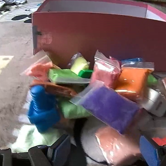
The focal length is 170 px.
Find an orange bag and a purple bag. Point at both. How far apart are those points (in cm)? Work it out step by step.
Orange bag: at (133, 82), depth: about 21.3 cm
Purple bag: at (110, 108), depth: about 18.4 cm
Offset in the image plane: about 4.3 cm
Depth offset = 21.3 - 18.4 = 2.9 cm
Total distance = sqrt(offset in the image plane^2 + depth offset^2) = sqrt(4.3^2 + 2.9^2) = 5.2 cm
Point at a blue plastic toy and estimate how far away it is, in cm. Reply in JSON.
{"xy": [42, 110], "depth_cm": 17.8}
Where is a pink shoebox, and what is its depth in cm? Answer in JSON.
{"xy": [106, 36], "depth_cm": 26.7}
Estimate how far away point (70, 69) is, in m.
0.268
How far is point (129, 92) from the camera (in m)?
0.205
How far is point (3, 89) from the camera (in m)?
0.239
